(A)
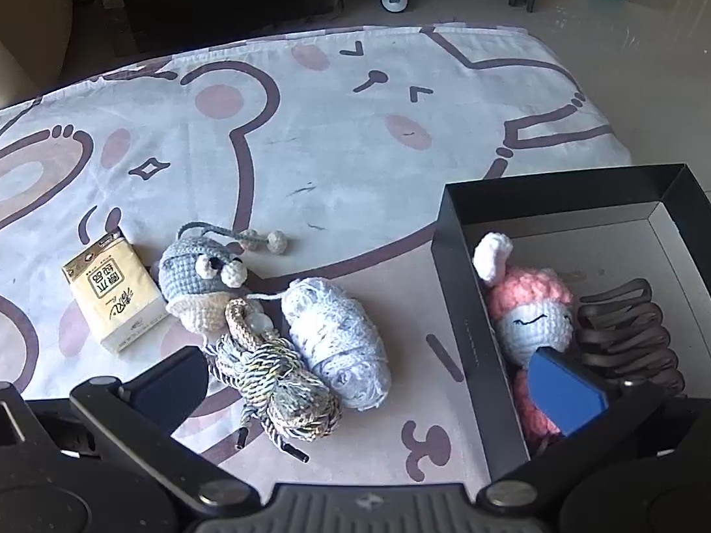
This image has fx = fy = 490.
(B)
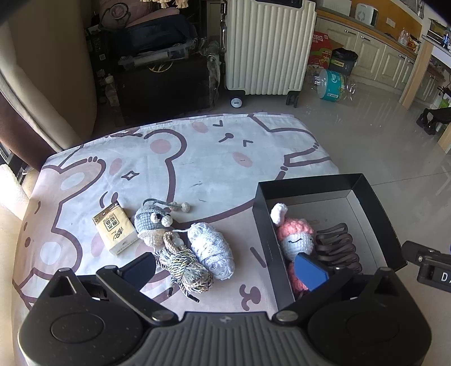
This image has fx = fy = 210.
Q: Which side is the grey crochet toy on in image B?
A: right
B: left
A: B
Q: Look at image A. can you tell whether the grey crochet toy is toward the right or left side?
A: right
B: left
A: B
